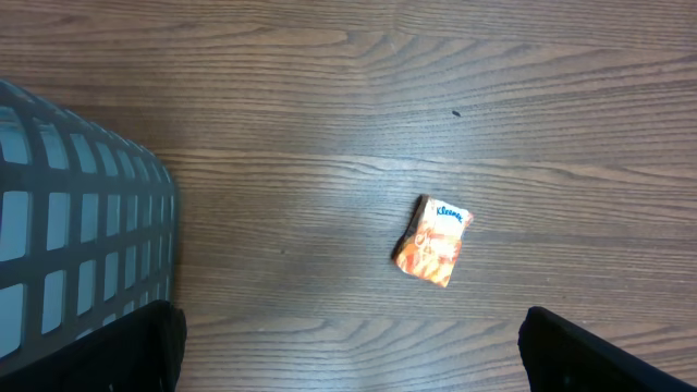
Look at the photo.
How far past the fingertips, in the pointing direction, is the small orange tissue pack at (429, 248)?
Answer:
~20.0 cm
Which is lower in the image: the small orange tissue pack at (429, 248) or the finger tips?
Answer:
the finger tips
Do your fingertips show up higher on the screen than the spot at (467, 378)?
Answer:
yes
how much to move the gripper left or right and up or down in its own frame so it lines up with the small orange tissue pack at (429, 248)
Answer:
7.3 cm to the right, 11.3 cm down
